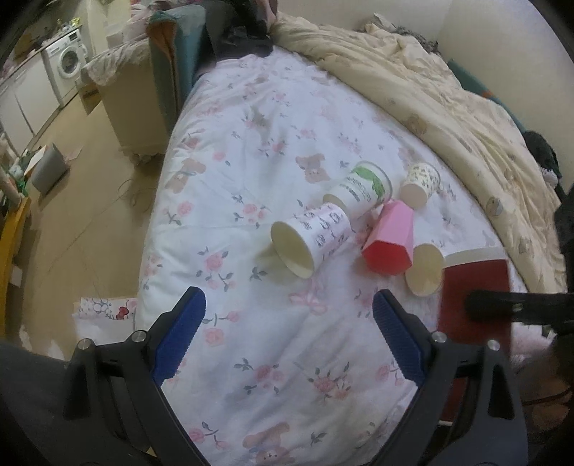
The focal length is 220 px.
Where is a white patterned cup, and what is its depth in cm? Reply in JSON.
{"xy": [307, 238], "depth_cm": 21.0}
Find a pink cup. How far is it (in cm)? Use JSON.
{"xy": [387, 251], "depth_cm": 24.7}
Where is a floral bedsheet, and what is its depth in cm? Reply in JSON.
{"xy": [287, 374], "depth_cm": 19.4}
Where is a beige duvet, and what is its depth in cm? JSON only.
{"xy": [403, 81], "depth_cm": 46.7}
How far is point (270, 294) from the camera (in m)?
0.23
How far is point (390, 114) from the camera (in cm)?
49.3
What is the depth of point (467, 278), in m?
0.11
